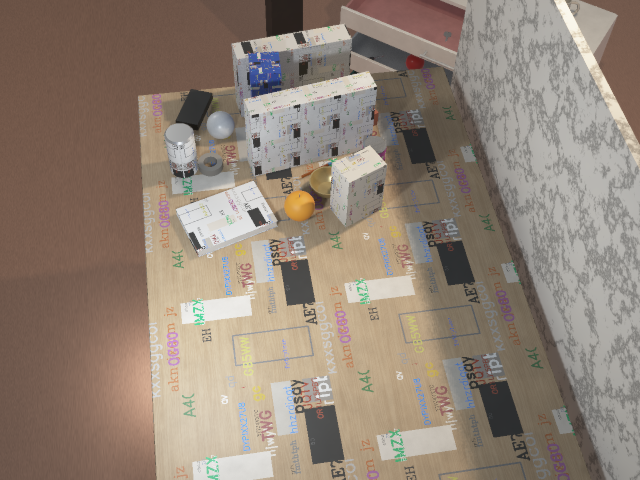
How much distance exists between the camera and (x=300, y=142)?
6.298ft

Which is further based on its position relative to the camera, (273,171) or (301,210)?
(273,171)

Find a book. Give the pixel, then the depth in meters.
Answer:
[226,218], 1.861 meters

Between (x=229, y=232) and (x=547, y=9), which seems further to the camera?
(x=229, y=232)

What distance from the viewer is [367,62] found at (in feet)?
10.362

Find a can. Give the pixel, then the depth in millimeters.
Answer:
[181, 150], 1872 millimeters

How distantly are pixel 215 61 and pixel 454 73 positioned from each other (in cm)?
157.6

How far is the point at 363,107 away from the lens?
1898mm

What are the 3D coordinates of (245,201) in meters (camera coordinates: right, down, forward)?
(-0.168, -0.087, 1.891)

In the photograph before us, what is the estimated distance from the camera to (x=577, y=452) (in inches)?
62.12

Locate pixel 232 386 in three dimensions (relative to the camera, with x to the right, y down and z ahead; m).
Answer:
(-0.172, 0.288, 1.643)

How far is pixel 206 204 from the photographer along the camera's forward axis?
1.883 meters

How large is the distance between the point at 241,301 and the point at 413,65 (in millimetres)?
1711

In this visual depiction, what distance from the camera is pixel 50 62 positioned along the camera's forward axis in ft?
11.551

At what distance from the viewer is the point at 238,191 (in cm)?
190.7

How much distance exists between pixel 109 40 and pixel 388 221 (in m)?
2.180

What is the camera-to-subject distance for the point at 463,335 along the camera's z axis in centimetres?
172.2

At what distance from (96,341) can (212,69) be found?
1.333 m

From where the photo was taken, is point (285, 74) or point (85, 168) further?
point (85, 168)
